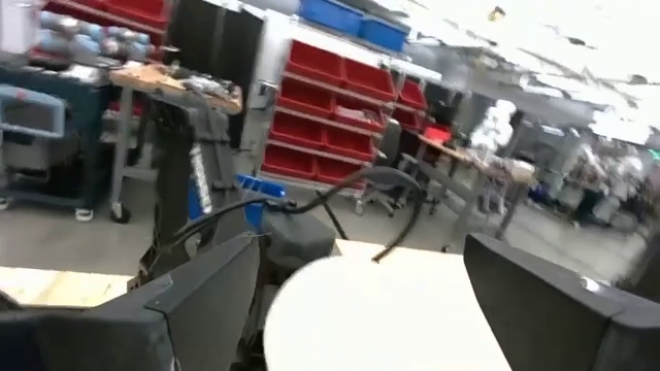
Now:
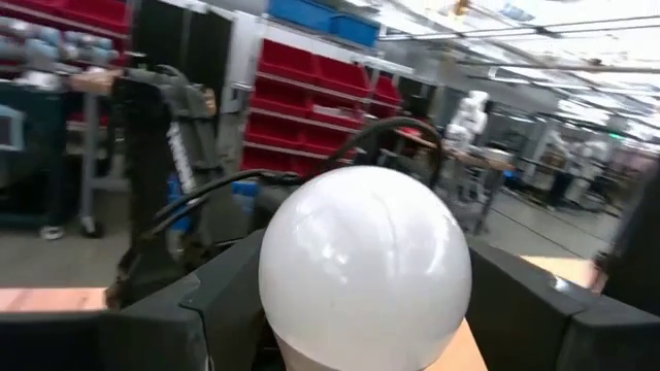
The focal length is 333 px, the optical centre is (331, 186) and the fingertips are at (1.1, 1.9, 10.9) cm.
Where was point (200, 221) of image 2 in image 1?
[212, 236]
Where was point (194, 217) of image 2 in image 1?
[207, 231]
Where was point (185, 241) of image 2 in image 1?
[198, 249]
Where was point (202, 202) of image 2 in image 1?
[214, 219]
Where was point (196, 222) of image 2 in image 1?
[209, 235]
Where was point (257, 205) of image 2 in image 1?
[260, 230]
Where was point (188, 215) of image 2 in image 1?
[200, 232]
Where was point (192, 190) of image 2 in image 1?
[207, 207]
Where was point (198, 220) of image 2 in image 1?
[211, 234]
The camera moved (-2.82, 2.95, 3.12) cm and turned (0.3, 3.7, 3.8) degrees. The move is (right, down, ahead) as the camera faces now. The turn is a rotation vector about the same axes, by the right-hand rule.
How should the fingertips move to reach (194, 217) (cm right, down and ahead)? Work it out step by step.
Same point in image 1: (207, 231)
Lens distortion: small
Corrected for the turn = (207, 231) rotated by (-0.3, -3.7, -3.8) degrees = (185, 243)
Disparity in y = 243 - 217 = 26 px
Pixels from centre = 243 - 186 = 57 px
Depth = (focal length * move down - pixels from centre * move ahead) / disparity = (333 * 2.95 - 57 * 3.12) / 26 = (982.35 - 177.84) / 26 = 804.51 / 26 = 30.9 cm
Right of the camera ~ -12.8 cm
Down from the camera ~ 3.0 cm
Offset = (right, down, depth) - fingertips = (-12.8, 3.0, 30.9) - (1.1, 1.9, 10.9) = (-13.9, 1.1, 20.0) cm
Would the fingertips close on that exact spot? no
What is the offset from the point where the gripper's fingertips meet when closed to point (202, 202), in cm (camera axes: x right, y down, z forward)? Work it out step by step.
Same point in image 1: (214, 219)
Lens distortion: small
Corrected for the turn = (214, 219) rotated by (-0.3, -3.7, -3.8) degrees = (192, 230)
Disparity in y = 230 - 202 = 28 px
Pixels from centre = 230 - 186 = 44 px
Depth = (focal length * move down - pixels from centre * move ahead) / disparity = (333 * 2.95 - 44 * 3.12) / 28 = (982.35 - 137.28) / 28 = 845.07 / 28 = 30.2 cm
Right of the camera = (x - centre x) * depth / focal length = (202 - 331) * 30.2 / 333 = -11.7 cm
Down from the camera = (y - centre y) * depth / focal length = (202 - 186) * 30.2 / 333 = 1.5 cm
Offset = (right, down, depth) - fingertips = (-11.7, 1.5, 30.2) - (1.1, 1.9, 10.9) = (-12.8, -0.4, 19.3) cm
Would the fingertips close on that exact spot? no
